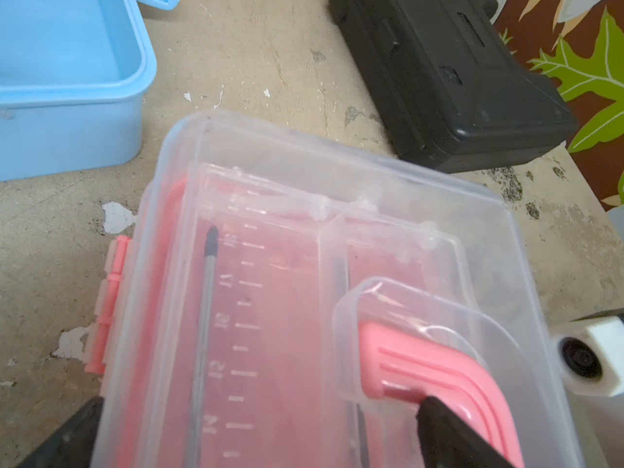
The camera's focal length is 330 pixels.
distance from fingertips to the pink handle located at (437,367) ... 57 mm.
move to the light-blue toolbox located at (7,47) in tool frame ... Left: 180 mm, up: 94 mm, forward: 193 mm.
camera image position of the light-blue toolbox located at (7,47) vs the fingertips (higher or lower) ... Higher.
